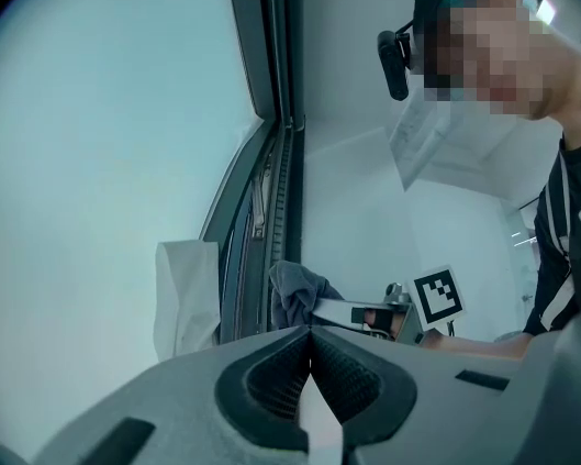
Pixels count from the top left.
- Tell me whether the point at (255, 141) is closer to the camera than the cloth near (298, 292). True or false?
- false
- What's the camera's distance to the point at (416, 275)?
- 6 inches
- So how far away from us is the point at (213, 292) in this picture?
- 9 inches
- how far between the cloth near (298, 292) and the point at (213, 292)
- 5 inches
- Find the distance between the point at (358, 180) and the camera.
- 15 inches
